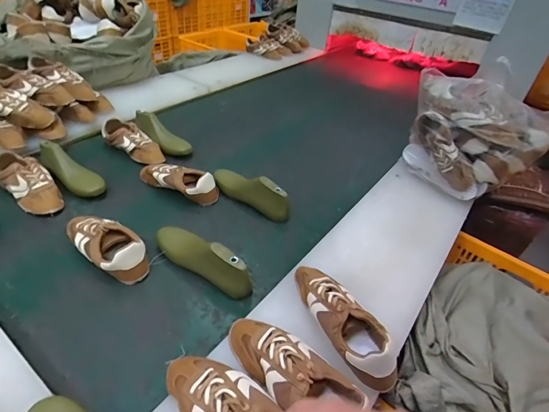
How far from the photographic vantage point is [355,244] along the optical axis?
801 mm

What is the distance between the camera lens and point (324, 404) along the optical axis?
1.164 feet

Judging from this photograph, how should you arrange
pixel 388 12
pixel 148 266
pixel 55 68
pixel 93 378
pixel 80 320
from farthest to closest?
pixel 388 12 → pixel 55 68 → pixel 148 266 → pixel 80 320 → pixel 93 378

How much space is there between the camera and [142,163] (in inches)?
40.26

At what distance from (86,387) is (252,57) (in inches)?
66.02

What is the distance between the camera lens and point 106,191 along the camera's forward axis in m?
0.920

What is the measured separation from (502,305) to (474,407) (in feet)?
1.013

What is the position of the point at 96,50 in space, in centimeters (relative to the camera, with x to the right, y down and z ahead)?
(-62.9, -55.1, 120.3)

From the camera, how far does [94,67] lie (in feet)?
4.087

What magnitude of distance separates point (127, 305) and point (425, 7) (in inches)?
83.02

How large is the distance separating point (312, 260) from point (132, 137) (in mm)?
676

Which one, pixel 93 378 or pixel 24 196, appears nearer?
pixel 93 378

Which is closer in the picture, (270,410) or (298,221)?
(270,410)

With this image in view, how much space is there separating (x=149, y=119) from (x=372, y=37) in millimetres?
1541

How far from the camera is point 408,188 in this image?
98.4 centimetres

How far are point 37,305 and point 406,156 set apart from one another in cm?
99.1

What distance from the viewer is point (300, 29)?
2509 millimetres

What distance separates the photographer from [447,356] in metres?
0.692

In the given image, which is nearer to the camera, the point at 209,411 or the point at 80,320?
the point at 209,411

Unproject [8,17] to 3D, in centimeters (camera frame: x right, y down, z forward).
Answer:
(-99.1, -70.1, 126.6)

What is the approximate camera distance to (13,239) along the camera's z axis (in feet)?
2.498

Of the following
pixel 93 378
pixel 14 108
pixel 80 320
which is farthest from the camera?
pixel 14 108

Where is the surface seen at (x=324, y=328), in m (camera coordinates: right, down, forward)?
(0.082, 0.199, 0.553)
